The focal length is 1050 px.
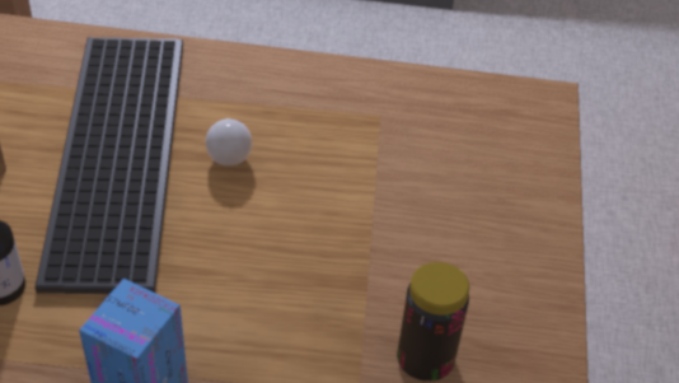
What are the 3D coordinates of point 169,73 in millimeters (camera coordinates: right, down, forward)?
(-223, -155, 1387)

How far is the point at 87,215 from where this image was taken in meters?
1.209

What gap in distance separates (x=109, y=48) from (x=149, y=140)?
18.5 centimetres

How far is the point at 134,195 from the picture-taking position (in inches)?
48.50

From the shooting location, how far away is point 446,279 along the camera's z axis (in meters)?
1.023

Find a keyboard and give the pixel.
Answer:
(113, 169)

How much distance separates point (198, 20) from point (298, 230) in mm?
1516

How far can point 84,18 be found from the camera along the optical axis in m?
2.623

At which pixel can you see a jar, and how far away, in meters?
(432, 321), 1.013 meters

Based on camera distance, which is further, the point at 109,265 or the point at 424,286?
the point at 109,265

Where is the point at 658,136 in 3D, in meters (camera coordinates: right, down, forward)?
(0.727, -0.124, 2.428)

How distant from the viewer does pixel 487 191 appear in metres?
1.291

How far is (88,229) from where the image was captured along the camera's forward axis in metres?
1.191

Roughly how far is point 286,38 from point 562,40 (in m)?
0.687

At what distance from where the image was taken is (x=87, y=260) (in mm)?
1160

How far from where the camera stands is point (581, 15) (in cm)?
273.2

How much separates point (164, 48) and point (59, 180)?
0.268m

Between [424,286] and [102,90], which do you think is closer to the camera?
[424,286]
